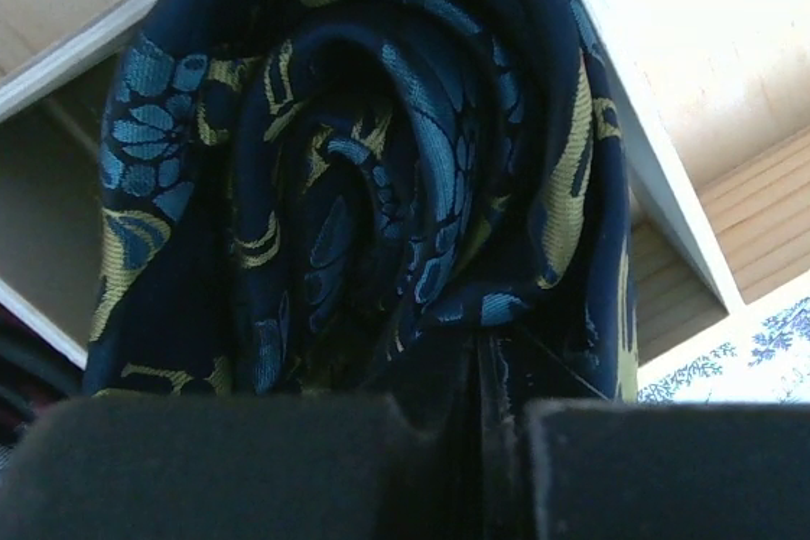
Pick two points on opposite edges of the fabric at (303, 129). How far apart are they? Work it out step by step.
Physical size ~ 7.1 cm
Endpoints: (103, 128), (618, 131)
Size in pixels = sqrt((618 - 103)**2 + (131 - 128)**2) = 515 px
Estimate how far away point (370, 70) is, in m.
0.103
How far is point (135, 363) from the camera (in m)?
0.091
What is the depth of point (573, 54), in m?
0.088
